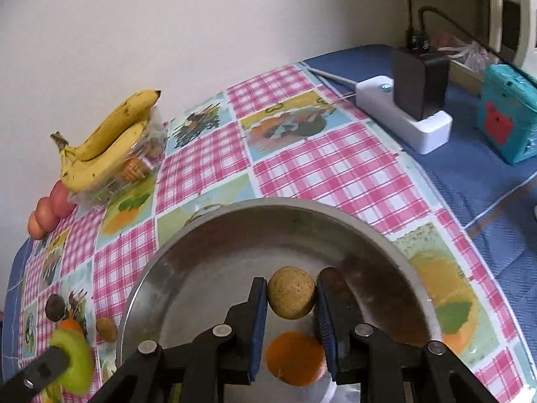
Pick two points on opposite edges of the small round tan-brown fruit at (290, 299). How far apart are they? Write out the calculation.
True size ≈ 2.7 cm
Edges: (290, 319), (292, 266)
Size in the image = √((292 − 290)² + (319 − 266)²) = 53 px
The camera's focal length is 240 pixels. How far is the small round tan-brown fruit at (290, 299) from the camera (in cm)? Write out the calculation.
Depth = focal length × true size / size in the image = 240 × 2.7 / 53 = 12.2 cm
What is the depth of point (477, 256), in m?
0.143
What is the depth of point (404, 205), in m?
0.180
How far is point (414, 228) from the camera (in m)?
0.170
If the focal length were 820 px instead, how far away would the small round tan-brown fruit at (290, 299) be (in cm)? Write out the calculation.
Depth = focal length × true size / size in the image = 820 × 2.7 / 53 = 41.8 cm
